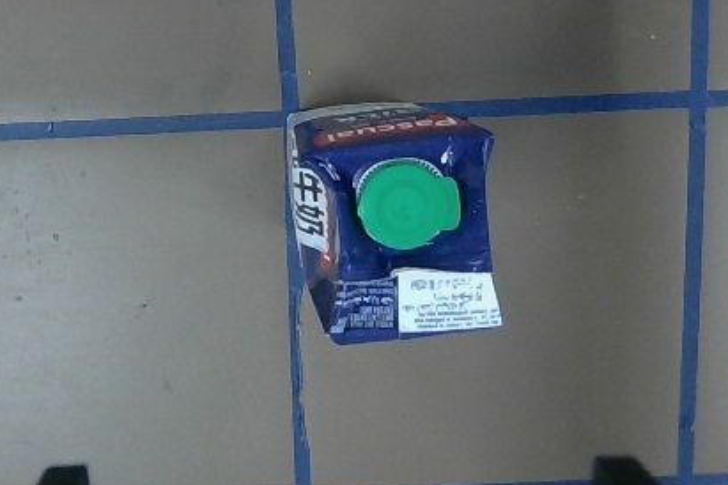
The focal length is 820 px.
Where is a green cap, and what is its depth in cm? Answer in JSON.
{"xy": [406, 204], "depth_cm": 29.2}
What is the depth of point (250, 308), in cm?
50.2
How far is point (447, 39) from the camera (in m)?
0.477
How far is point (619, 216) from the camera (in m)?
0.492
